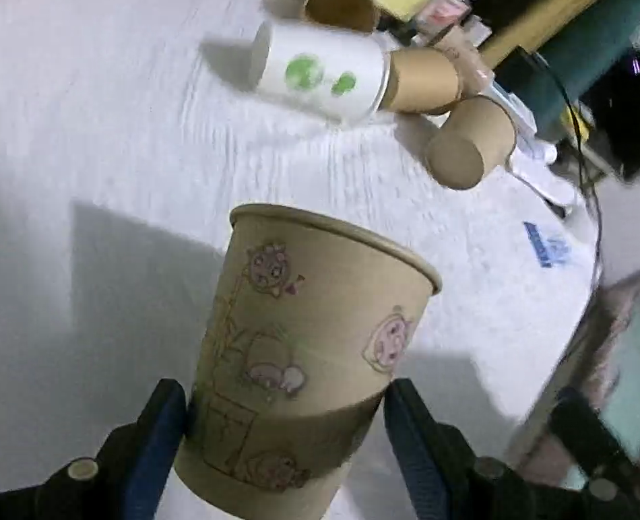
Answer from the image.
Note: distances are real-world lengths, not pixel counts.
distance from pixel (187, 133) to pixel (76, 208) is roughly 8.5cm
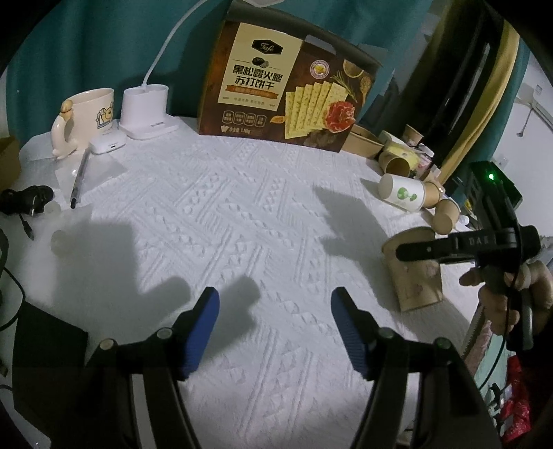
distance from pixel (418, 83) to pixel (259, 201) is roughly 135.9cm
